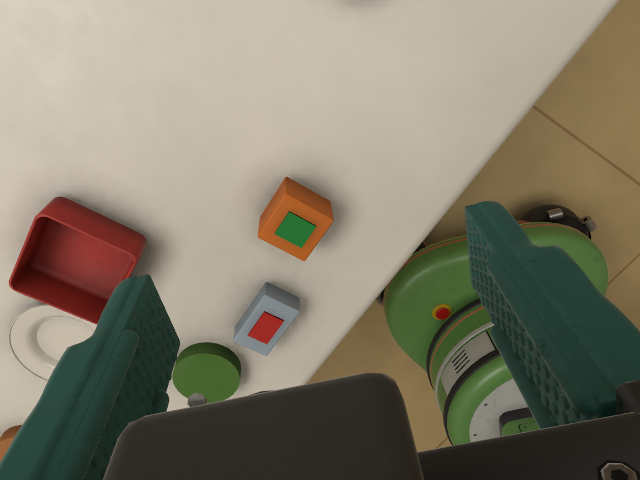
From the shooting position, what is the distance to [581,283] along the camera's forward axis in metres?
0.107

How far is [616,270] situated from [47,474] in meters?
1.697

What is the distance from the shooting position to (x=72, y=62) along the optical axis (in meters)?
0.455

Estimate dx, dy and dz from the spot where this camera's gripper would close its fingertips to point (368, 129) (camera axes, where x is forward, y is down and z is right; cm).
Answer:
(33.8, -11.9, 4.9)

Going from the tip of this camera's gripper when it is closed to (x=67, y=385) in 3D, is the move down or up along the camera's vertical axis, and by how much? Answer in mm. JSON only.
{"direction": "down", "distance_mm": 21}

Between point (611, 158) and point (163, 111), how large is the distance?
1259 millimetres

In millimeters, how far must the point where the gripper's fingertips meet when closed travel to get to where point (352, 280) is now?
424

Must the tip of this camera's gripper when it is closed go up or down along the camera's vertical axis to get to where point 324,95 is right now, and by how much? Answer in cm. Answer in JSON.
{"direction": "up", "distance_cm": 14.7}

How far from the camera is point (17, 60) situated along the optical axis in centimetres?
45.2

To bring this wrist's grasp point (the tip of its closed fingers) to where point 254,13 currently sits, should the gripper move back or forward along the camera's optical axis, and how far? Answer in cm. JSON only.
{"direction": "forward", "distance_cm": 28.4}

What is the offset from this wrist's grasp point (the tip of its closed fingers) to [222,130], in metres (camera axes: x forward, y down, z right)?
(0.332, -0.117, -0.092)

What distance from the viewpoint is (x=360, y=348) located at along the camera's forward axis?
161.3 centimetres

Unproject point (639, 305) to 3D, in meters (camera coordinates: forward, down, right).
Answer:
(1.581, 0.203, 0.989)

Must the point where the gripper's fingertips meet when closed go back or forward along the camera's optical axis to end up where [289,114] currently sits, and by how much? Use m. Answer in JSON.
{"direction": "forward", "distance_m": 0.328}

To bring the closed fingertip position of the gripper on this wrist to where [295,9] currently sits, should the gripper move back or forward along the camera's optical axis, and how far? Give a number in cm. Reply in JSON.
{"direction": "forward", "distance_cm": 28.4}

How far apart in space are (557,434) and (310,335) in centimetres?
55.6

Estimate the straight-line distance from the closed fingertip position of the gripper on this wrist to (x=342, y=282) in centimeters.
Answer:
42.4

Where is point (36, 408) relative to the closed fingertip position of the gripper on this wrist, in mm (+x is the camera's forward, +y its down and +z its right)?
(-47, 25, -60)

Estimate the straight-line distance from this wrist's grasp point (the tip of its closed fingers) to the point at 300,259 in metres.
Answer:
0.354

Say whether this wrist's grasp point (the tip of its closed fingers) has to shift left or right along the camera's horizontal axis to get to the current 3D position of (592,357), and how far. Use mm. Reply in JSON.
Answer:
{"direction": "right", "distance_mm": 50}
